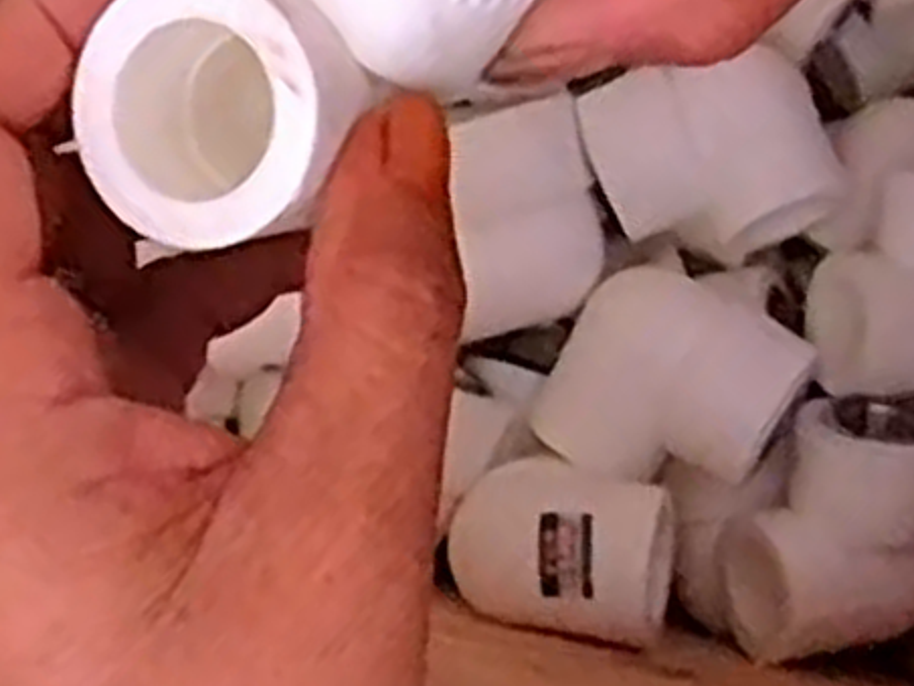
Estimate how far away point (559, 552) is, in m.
0.321
